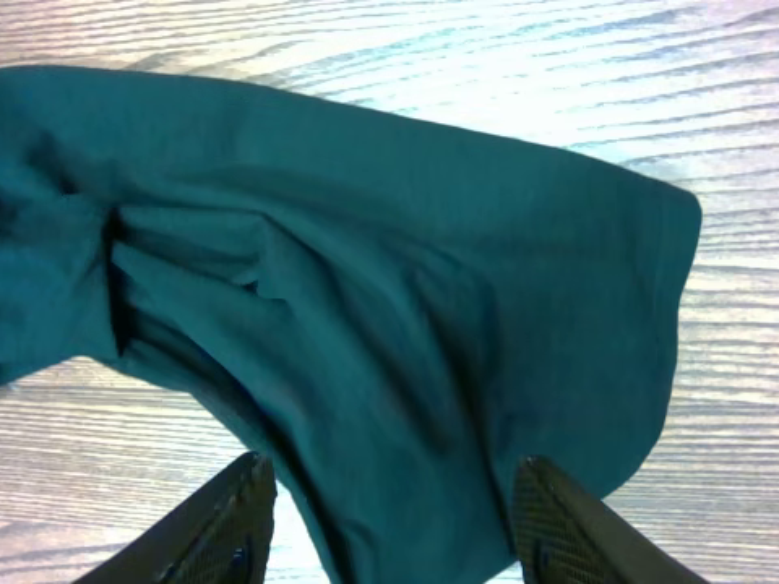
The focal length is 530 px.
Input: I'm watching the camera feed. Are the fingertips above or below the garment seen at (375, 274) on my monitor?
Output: below
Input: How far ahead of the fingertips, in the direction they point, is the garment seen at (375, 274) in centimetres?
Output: 17.5
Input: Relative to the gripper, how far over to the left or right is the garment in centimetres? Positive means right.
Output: -0.9
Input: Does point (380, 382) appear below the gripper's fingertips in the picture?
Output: no
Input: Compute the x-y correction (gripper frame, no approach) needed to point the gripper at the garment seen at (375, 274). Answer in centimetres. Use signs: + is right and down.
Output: -0.9, 3.3
